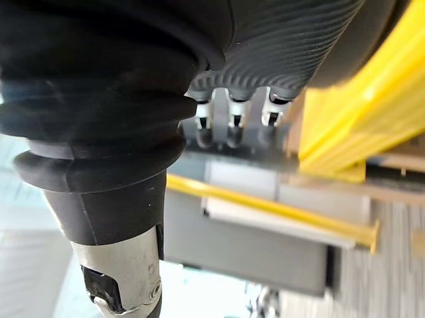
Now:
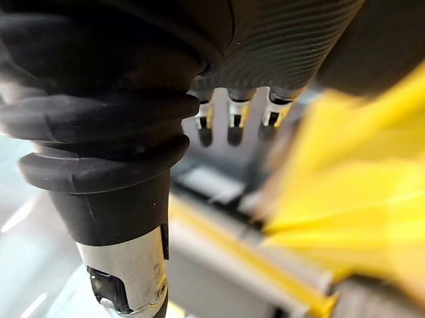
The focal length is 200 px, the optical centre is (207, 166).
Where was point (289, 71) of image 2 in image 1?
on the gripper
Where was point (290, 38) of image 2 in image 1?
on the gripper
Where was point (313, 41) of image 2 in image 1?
on the gripper
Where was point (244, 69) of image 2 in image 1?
on the gripper
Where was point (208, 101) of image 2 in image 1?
on the gripper
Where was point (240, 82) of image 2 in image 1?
on the gripper
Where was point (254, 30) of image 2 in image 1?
on the gripper
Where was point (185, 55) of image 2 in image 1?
on the gripper
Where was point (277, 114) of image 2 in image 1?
on the gripper
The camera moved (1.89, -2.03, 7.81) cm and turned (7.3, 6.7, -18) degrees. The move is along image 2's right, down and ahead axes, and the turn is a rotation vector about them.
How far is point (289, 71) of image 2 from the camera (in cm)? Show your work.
Match in image 1: it moves with the camera, so can't triangulate
Depth ~ 8.0 cm
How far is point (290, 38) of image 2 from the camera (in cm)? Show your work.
Match in image 1: it moves with the camera, so can't triangulate
Depth ~ 6.3 cm
